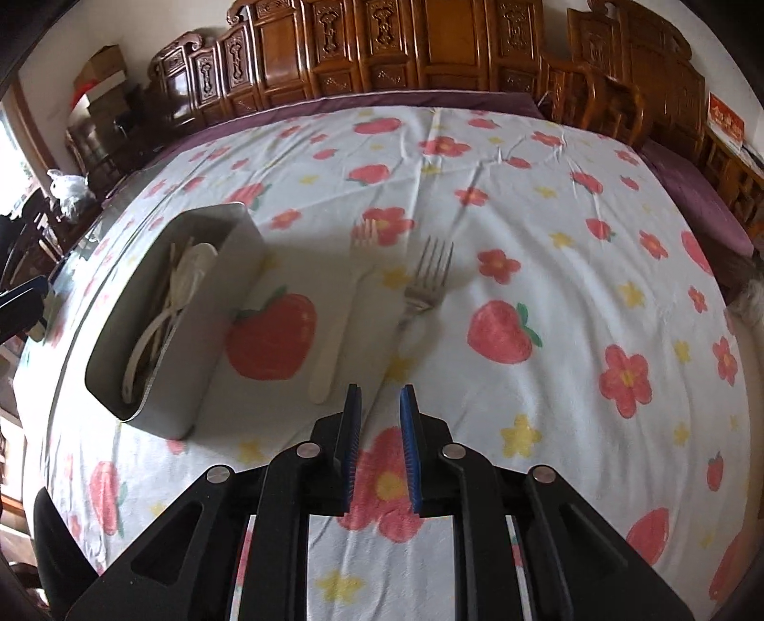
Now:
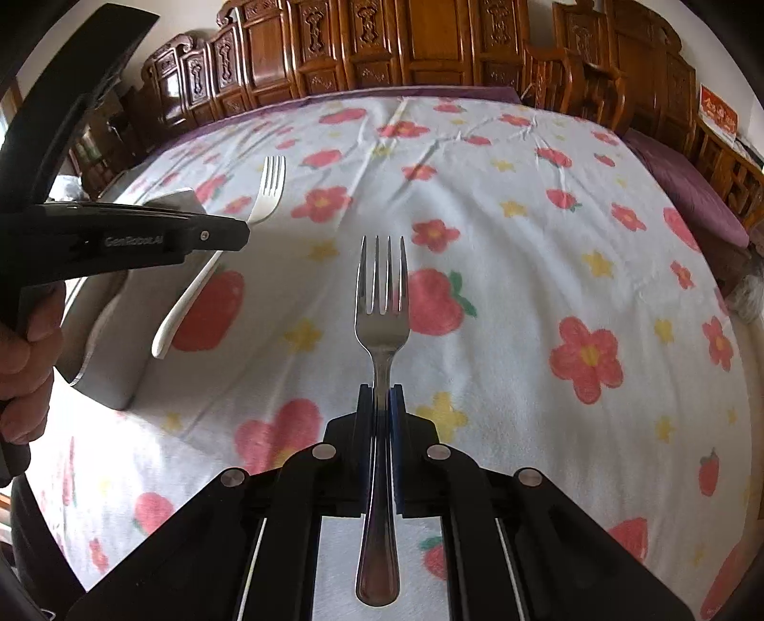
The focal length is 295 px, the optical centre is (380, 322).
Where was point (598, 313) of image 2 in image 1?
[633, 340]
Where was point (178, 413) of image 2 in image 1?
[256, 443]
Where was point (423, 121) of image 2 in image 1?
[462, 137]
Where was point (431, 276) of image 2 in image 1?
[502, 308]
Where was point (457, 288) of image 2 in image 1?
[524, 320]
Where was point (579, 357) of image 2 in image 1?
[620, 379]
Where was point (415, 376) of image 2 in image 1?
[498, 401]
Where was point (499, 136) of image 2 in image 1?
[537, 158]
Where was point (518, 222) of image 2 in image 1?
[567, 254]
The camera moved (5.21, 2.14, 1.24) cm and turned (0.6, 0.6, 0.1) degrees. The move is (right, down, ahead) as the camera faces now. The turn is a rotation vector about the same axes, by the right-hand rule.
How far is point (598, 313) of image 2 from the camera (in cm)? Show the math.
Match in image 1: (633, 340)
Lens distortion: too large to triangulate
Estimated depth ~ 15.7 cm
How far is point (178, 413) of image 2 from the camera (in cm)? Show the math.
Match in image 1: (256, 443)
Lens distortion: too large to triangulate
Estimated depth ~ 15.8 cm
